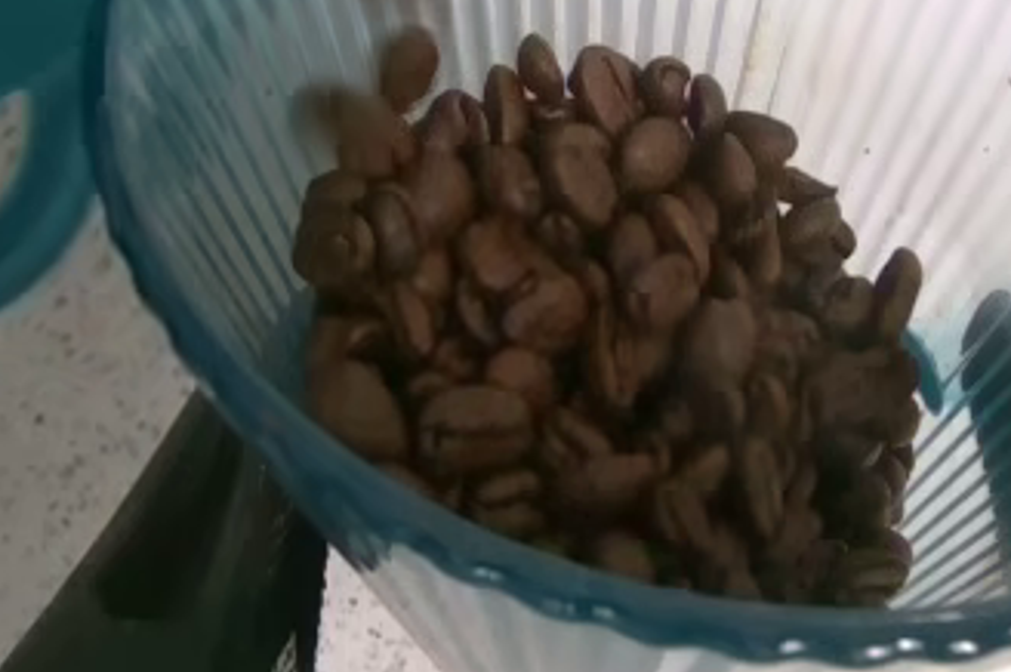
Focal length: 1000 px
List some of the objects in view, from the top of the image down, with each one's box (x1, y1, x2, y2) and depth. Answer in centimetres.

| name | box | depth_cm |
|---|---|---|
| brown coffee bean | [379, 25, 441, 111] | 12.6 |
| brown coffee bean | [567, 46, 638, 139] | 12.5 |
| brown coffee bean | [638, 55, 690, 120] | 12.9 |
| brown coffee bean | [616, 117, 690, 194] | 12.3 |
| brown coffee bean | [700, 136, 758, 213] | 12.8 |
| brown coffee bean | [644, 194, 712, 284] | 12.1 |
| brown coffee bean | [604, 213, 660, 281] | 11.9 |
| brown coffee bean | [623, 256, 700, 333] | 11.7 |
| brown coffee bean | [499, 271, 589, 354] | 11.3 |
| brown coffee bean | [681, 299, 758, 385] | 11.7 |
| brown coffee bean | [484, 345, 558, 413] | 11.2 |
| brown coffee bean | [308, 361, 407, 462] | 10.5 |
| brown coffee bean | [416, 385, 533, 475] | 10.8 |
| brown coffee bean | [552, 453, 660, 521] | 10.9 |
| brown coffee bean | [589, 530, 657, 586] | 10.8 |

